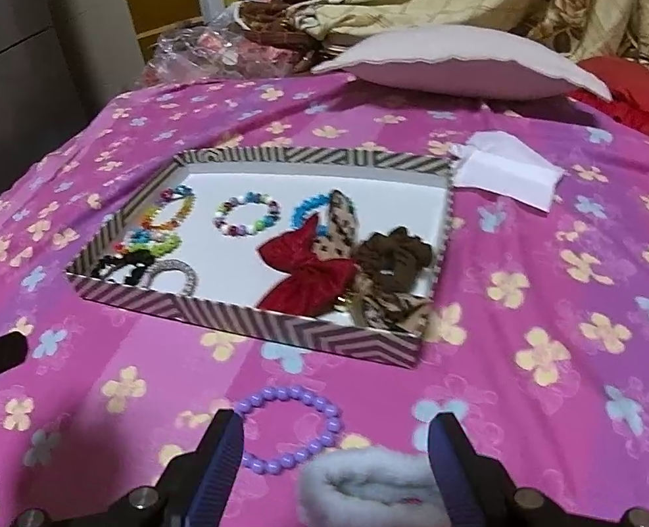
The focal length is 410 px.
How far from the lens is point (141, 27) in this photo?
1.266 metres

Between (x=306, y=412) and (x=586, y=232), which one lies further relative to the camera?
(x=586, y=232)

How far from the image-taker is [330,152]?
424mm

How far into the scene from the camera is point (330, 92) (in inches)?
25.32

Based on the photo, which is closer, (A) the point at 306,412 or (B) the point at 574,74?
(A) the point at 306,412

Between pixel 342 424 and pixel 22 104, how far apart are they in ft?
5.044

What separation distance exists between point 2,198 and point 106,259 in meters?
0.551

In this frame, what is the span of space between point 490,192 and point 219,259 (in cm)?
27.5

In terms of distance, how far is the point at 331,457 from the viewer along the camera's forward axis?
0.566 feet

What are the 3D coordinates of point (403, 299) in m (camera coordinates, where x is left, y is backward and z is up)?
(-0.048, -0.241, -0.021)

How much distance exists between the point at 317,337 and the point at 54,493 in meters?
0.229

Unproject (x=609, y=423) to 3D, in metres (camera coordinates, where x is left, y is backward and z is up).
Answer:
(-0.181, -0.193, -0.095)

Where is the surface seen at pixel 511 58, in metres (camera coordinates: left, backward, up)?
(-0.255, -0.466, 0.295)

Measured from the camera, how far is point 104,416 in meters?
0.254

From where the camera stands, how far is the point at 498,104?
0.572 m

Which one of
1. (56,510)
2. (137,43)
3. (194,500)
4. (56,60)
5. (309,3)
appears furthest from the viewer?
(137,43)

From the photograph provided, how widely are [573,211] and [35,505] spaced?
54.7 cm

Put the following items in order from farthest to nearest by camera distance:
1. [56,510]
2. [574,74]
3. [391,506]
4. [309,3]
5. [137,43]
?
[137,43], [309,3], [574,74], [56,510], [391,506]

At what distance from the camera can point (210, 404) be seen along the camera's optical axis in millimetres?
255

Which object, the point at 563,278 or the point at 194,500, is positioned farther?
the point at 563,278

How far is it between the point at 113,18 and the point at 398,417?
1.815 metres

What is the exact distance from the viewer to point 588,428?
0.642 feet

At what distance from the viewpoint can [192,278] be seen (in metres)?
0.347
